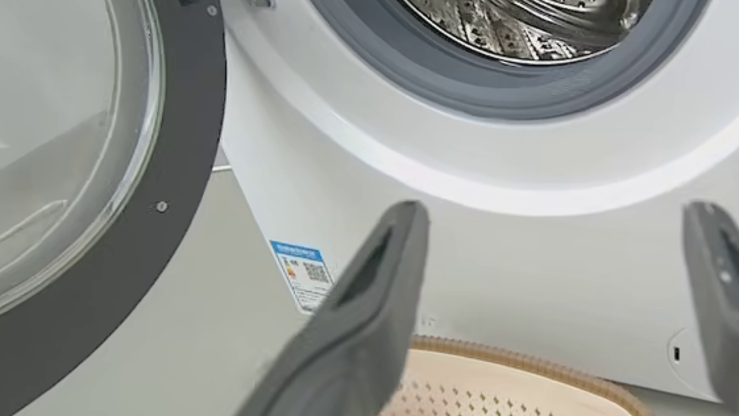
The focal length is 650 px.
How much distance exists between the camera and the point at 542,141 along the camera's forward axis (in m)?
0.51

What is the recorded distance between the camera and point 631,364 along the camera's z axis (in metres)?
0.58

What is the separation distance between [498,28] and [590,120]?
1.226 ft

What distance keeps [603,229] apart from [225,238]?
707mm

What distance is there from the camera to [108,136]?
1.715 ft

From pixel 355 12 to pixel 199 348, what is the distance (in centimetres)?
52.3

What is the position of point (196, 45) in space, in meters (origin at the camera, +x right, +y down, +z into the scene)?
(-0.128, -0.126, 0.547)

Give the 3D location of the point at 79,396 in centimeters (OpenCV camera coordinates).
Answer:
(-33.2, 22.2, 88.9)

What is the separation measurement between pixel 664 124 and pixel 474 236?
0.21 m

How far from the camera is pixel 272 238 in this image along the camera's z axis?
762 millimetres

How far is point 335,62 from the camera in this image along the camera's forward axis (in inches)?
22.73

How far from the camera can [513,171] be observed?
538mm

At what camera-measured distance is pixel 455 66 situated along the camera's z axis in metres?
0.54

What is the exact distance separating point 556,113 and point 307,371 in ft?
1.42

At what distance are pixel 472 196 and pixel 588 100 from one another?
0.478 ft

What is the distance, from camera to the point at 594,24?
0.79 m

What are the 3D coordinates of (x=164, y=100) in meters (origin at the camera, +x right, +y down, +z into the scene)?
(-0.146, -0.080, 0.532)

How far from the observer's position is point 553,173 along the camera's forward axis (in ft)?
1.69
